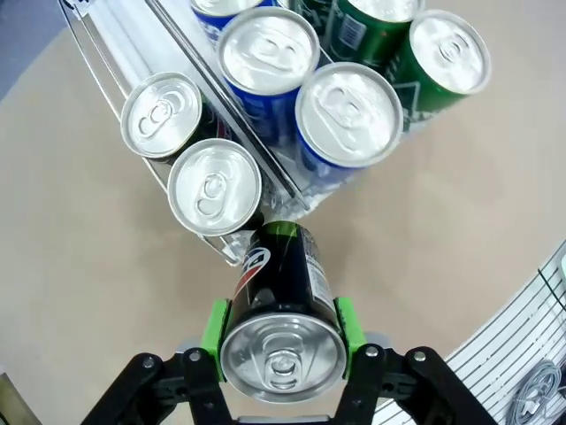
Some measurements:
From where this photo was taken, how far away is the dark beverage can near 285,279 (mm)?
131 mm
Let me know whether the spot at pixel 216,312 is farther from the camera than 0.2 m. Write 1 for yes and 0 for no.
0
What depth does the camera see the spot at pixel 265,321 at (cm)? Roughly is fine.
11 cm
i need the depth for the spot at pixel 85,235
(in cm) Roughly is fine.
30 cm
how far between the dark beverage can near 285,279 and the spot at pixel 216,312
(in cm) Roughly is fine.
3 cm
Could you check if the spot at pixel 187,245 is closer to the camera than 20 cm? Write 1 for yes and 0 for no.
0
